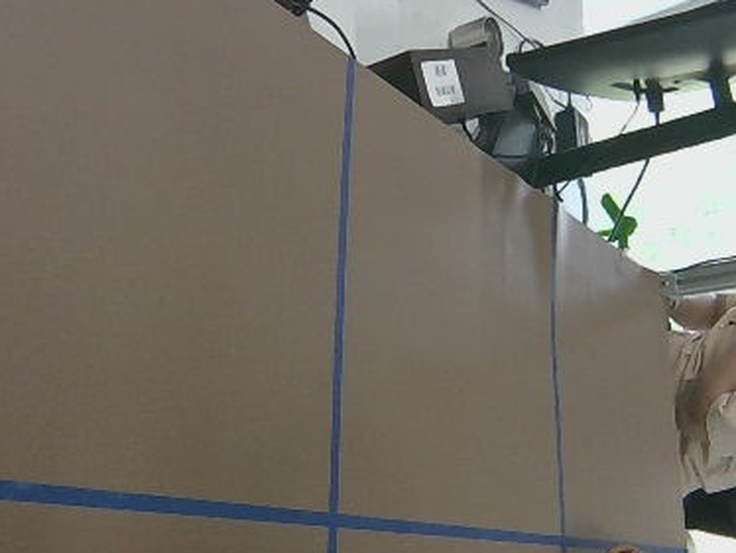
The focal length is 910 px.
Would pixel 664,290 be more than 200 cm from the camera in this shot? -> No.
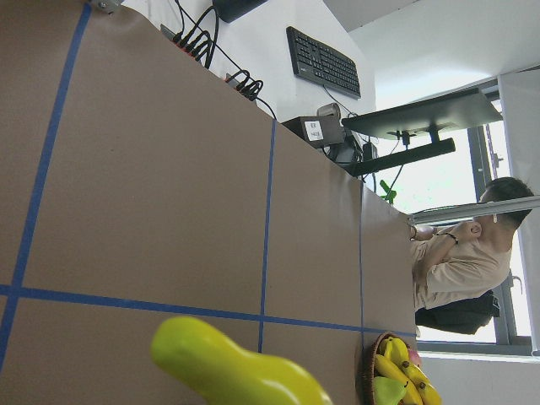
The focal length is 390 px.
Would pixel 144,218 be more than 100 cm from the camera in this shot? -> No.
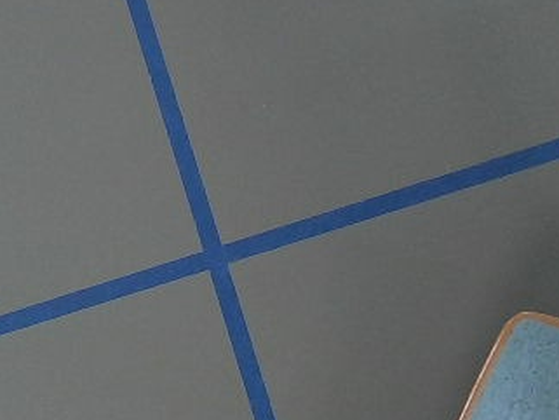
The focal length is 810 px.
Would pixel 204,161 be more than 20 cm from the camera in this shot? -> Yes.
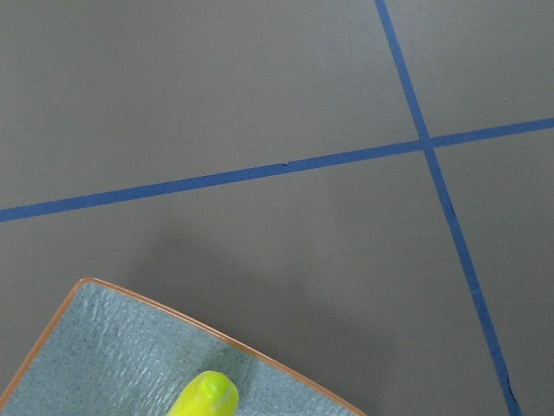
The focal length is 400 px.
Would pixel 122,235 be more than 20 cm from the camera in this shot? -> Yes.
